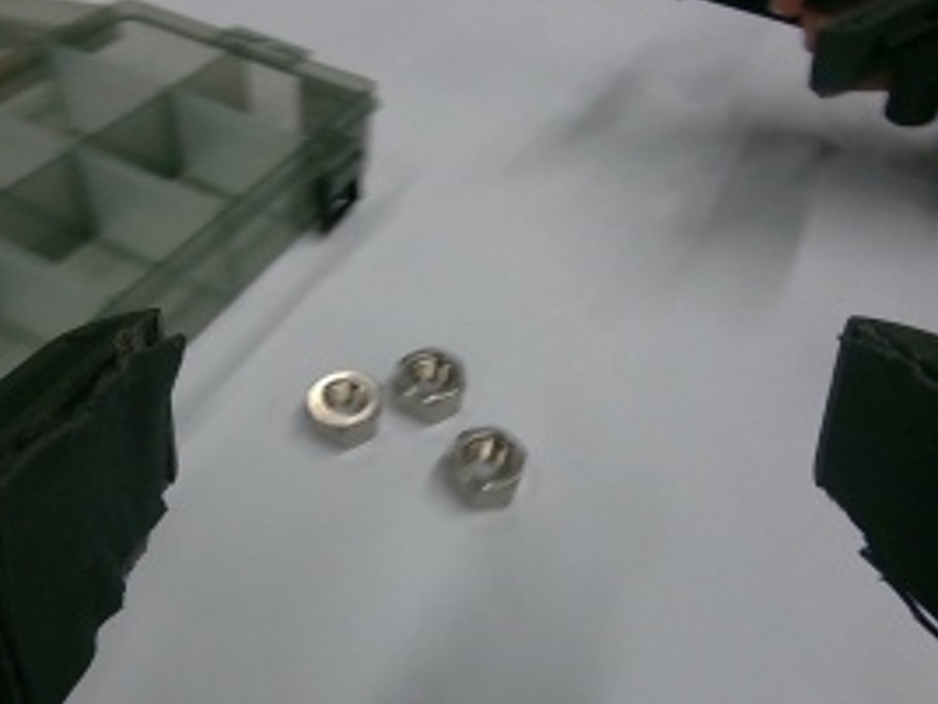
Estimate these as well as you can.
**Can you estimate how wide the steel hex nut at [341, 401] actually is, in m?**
0.022 m

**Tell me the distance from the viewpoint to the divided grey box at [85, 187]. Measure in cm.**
26.5 cm

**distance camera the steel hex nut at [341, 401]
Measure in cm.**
24.3 cm

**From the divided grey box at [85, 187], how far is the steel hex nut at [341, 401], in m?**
0.119 m

